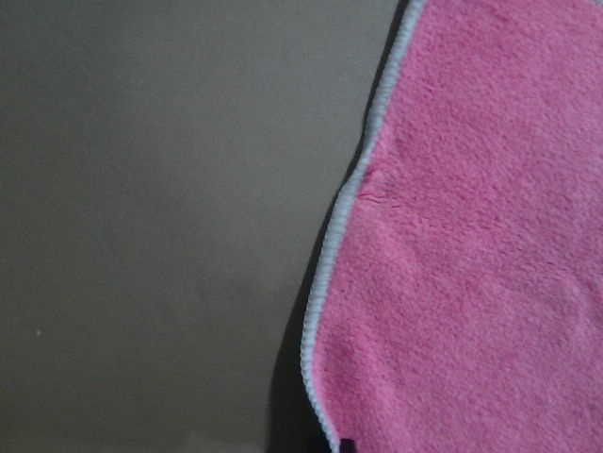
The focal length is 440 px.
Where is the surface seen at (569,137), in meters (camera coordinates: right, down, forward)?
(0.114, -0.039, 0.186)

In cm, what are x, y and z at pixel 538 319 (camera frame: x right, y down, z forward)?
(9.7, 3.7, 18.0)

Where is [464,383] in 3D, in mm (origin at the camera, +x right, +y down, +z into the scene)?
(64, 61, 172)

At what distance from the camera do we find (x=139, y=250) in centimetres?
14.9

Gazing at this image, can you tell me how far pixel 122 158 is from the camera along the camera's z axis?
0.149 m

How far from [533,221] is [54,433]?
19.3 cm

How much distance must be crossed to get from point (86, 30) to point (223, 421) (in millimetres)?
142

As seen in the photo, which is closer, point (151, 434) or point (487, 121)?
point (151, 434)

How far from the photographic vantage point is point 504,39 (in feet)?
0.593

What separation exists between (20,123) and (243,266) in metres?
0.087

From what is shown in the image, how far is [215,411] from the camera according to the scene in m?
0.153

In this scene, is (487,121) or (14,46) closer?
(14,46)

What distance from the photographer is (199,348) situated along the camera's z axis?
152mm

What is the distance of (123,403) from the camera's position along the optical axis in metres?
0.147

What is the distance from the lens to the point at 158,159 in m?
0.151

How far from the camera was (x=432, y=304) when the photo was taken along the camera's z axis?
6.67 inches

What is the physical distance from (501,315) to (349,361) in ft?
0.218

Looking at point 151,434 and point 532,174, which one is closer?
point 151,434

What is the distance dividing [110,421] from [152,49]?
12.7cm

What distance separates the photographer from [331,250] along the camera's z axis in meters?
0.161
